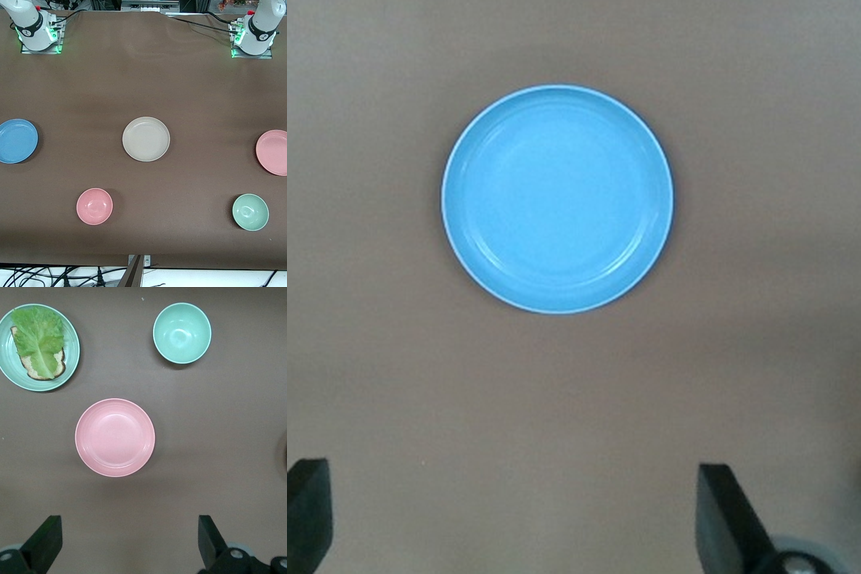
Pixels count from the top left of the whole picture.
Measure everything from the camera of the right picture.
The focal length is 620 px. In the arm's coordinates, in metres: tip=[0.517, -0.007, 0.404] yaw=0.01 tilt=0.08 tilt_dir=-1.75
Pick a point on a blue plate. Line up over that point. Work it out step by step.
Blue plate: pixel (557, 200)
Where the gripper would land: (551, 229)
Offset right in the image ~ 0.005 m
Offset up in the image ~ 0.027 m
Image right, in the arm's axes = (cos(yaw), sin(yaw)) = (cos(0.01), sin(0.01)) = (1.000, 0.010)
Image up, in the arm's axes = (-sin(yaw), cos(yaw)) = (-0.010, 1.000)
Move = offset right * image right + offset up * image up = 0.005 * (1.000, 0.010) + 0.027 * (-0.010, 1.000) = (0.005, 0.027) m
New position = tip + move = (0.517, -0.007) + (0.005, 0.027) = (0.522, 0.020) m
Length of the move = sqrt(0.005**2 + 0.027**2) = 0.027 m
Lined up before the move (within 0.02 m)? 0.027 >= 0.02, so no
